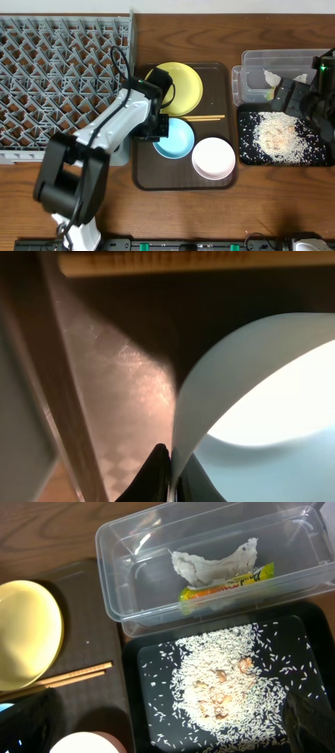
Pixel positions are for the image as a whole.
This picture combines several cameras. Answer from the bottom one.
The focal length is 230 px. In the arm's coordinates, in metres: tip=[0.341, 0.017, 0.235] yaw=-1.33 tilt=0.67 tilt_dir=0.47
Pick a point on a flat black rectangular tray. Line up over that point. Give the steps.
Flat black rectangular tray: pixel (321, 652)
Where the gripper would land: (197, 686)
Offset right in the picture ≈ 0.163 m
Offset up in the picture ≈ 0.046 m
Picture right, in the arm's axes = (cos(yaw), sin(yaw)) = (cos(-1.33), sin(-1.33)) = (0.238, -0.971)
Picture up, in the arm's axes = (-sin(yaw), cos(yaw)) = (0.971, 0.238)
Move = offset right * picture right + offset up * picture up = 0.163 * (0.238, -0.971) + 0.046 * (0.971, 0.238) = (0.083, -0.147) m
Target = tip + move = (0.341, 0.017) + (0.083, -0.147) = (0.424, -0.130) m
Length of the move = sqrt(0.083^2 + (-0.147)^2) = 0.169 m
Lined up to begin with (within 0.02 m)? 0.169 >= 0.02, so no
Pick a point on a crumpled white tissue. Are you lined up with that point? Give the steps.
Crumpled white tissue: pixel (213, 563)
Where the gripper would land: (197, 686)
Offset right in the picture ≈ 0.027 m
Offset up in the picture ≈ 0.178 m
Picture right, in the arm's axes = (cos(yaw), sin(yaw)) = (cos(-1.33), sin(-1.33)) = (0.238, -0.971)
Picture up, in the arm's axes = (-sin(yaw), cos(yaw)) = (0.971, 0.238)
Move = offset right * picture right + offset up * picture up = 0.027 * (0.238, -0.971) + 0.178 * (0.971, 0.238) = (0.179, 0.016) m
Target = tip + move = (0.341, 0.017) + (0.179, 0.016) = (0.520, 0.033) m
Length of the move = sqrt(0.179^2 + 0.016^2) = 0.180 m
Lined up (within 0.02 m)? 0.180 >= 0.02, so no
